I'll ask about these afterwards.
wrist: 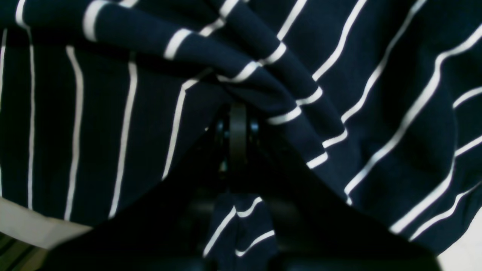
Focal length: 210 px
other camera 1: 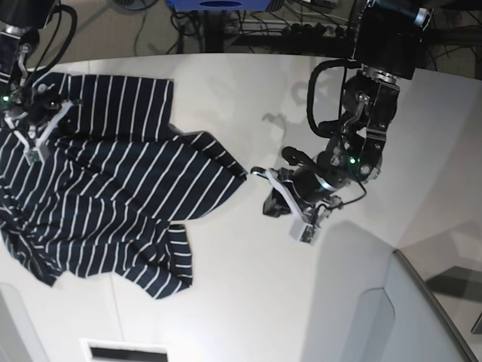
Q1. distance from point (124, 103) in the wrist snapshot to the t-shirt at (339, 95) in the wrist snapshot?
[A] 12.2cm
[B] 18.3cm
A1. A

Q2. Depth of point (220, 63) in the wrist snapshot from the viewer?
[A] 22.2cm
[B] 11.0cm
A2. B

